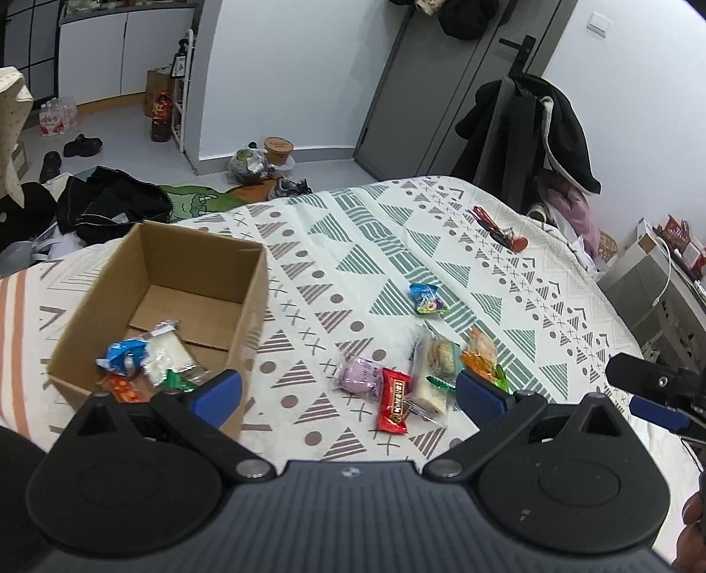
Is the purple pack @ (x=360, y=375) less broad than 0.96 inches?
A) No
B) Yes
A

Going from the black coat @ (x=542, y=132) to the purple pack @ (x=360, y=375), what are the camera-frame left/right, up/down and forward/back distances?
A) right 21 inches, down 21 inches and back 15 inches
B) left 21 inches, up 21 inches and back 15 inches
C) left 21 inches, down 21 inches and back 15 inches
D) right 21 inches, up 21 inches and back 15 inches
C

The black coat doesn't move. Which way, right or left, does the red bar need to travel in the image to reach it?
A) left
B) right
B

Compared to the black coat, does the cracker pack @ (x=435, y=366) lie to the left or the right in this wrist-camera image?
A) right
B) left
B

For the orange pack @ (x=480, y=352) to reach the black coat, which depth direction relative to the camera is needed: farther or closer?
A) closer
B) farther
B

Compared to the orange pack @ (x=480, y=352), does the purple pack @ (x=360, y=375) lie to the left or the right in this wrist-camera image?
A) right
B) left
B

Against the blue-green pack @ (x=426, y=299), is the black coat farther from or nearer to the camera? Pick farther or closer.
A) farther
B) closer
A

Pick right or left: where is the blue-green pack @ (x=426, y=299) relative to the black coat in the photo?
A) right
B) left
B

